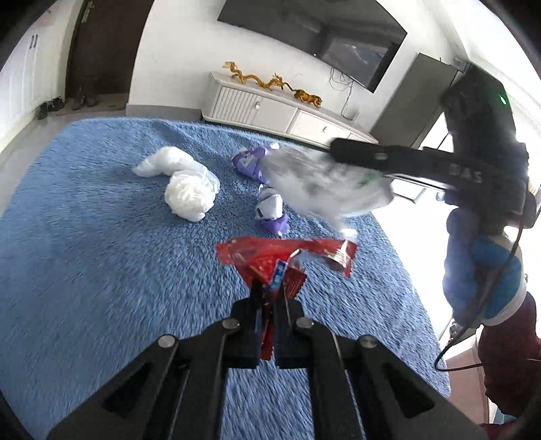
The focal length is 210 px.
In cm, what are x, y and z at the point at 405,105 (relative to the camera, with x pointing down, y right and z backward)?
(-133.0, 150.1, -157.2)

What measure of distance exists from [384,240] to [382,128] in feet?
7.336

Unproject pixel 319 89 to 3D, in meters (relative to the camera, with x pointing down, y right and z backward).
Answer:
(-1.223, 0.459, -1.495)

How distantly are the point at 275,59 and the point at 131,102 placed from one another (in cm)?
115.0

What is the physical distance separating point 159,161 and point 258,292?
0.663 ft

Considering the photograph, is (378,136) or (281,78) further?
(378,136)

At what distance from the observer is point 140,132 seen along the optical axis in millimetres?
273

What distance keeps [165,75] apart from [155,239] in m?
1.541

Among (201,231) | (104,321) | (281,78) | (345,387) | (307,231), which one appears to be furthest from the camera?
(281,78)

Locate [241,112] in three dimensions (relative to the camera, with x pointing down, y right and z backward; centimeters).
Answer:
(-79.0, -17.6, -125.1)

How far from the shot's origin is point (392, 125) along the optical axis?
178.4 centimetres

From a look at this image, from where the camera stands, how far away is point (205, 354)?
0.057 m

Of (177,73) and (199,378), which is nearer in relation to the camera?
(199,378)

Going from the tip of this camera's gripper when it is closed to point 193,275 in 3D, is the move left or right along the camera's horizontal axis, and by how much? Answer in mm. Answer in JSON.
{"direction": "left", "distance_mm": 64}

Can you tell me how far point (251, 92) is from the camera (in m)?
1.146

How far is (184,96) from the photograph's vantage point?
1244mm

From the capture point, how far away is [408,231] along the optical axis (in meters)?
1.684

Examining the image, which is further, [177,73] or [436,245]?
[436,245]

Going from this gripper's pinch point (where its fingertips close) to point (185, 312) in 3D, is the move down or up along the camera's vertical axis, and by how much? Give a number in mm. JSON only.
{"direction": "down", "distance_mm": 33}

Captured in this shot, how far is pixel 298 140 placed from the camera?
1607 millimetres

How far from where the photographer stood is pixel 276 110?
131.3cm

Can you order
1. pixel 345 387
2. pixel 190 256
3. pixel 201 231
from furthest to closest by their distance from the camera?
1. pixel 201 231
2. pixel 190 256
3. pixel 345 387

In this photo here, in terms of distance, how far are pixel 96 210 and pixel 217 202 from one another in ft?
0.469

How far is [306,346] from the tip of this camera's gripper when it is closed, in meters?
0.067

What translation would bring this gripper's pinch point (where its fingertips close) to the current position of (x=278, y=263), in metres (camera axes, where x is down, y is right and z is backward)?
(-0.019, 0.005, 0.037)

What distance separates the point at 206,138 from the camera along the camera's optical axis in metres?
0.327

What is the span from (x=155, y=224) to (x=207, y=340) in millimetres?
157
